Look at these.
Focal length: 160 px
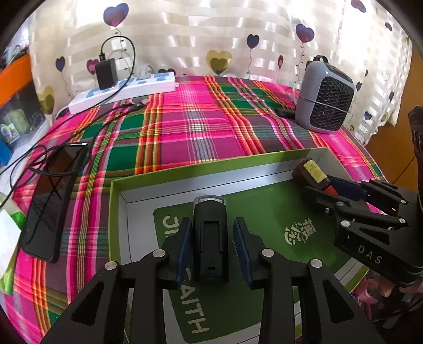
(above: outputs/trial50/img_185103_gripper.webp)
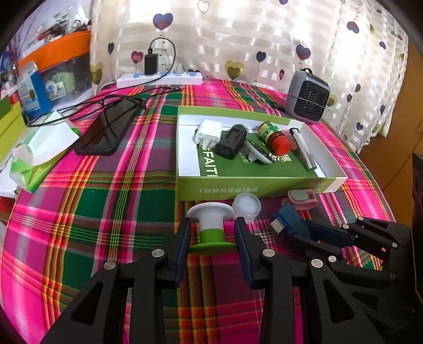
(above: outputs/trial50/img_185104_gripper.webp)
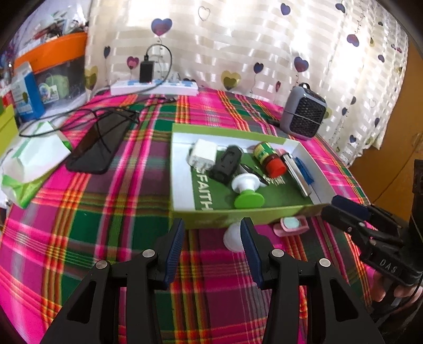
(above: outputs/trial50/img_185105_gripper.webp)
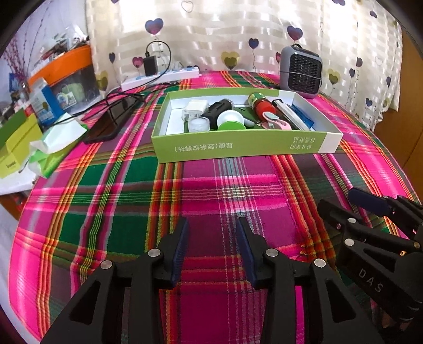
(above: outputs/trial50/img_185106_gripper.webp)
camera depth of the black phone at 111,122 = 24.1 centimetres
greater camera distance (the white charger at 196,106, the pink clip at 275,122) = the white charger
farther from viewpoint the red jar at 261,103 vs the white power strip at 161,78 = the white power strip
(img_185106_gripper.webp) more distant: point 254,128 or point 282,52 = point 282,52
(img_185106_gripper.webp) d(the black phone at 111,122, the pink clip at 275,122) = 26.9 centimetres
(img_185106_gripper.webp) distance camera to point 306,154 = 18.3 centimetres
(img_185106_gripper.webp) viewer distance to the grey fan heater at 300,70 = 28.1 centimetres
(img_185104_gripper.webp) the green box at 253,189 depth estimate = 15.8 centimetres
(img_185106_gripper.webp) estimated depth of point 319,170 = 16.4 centimetres
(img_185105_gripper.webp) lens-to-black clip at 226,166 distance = 20.1 centimetres
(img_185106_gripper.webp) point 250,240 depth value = 8.5 centimetres
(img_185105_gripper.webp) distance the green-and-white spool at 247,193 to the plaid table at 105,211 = 15.3 centimetres
